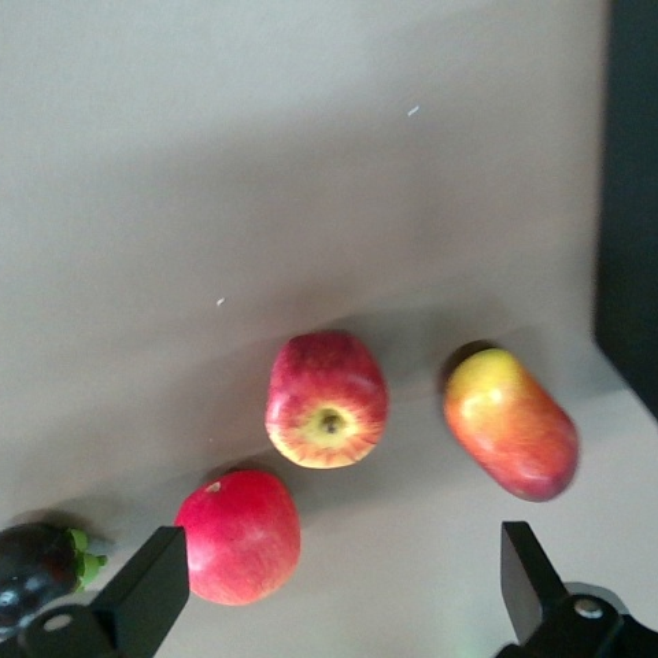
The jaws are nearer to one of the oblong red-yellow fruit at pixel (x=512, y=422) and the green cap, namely the oblong red-yellow fruit.
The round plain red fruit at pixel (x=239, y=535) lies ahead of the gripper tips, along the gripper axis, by 13.1 cm.
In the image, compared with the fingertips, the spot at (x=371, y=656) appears lower.
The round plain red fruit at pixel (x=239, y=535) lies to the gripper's left.
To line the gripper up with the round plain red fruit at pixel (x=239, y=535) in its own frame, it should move 7.1 cm to the left and 6.3 cm down.
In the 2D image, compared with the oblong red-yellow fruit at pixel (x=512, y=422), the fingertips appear lower.
